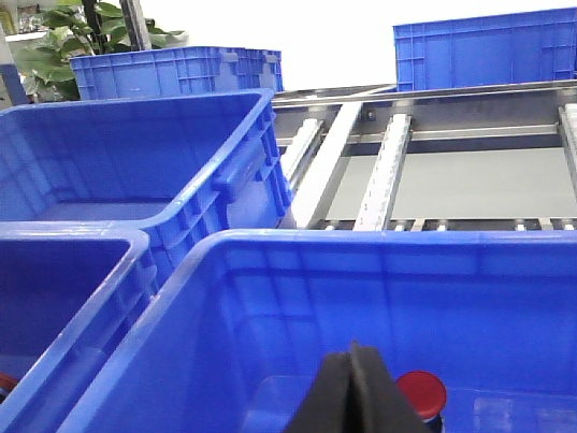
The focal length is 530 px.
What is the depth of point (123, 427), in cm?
31.1
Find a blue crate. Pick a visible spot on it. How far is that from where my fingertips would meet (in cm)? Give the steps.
Where the fingertips would meet: pixel (354, 390), depth ≈ 11.7 cm
Blue crate: pixel (521, 47), depth ≈ 130.2 cm
Ahead = object depth − fingertip depth = 130.2 − 11.7 = 118.5 cm
Right of the fingertips ≈ 43.9 cm
Down from the fingertips ≈ -51.5 cm
Total distance = √(ahead² + right² + down²) = √(118.5² + 43.9² + (-51.5)²) = 136.5 cm
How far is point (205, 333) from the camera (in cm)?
40.4
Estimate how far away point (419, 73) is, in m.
1.376
